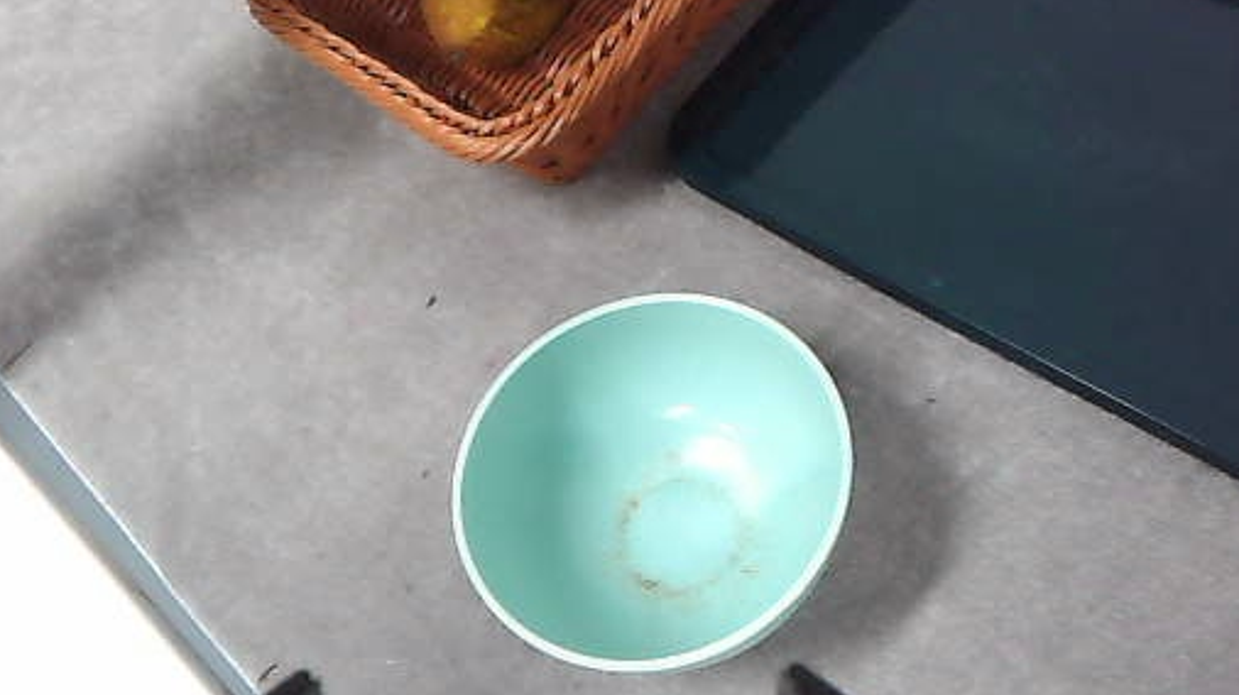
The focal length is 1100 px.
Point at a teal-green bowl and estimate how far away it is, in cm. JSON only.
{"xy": [652, 480], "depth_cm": 38.1}
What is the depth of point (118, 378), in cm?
49.0
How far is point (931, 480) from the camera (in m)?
0.351
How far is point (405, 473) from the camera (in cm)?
41.9
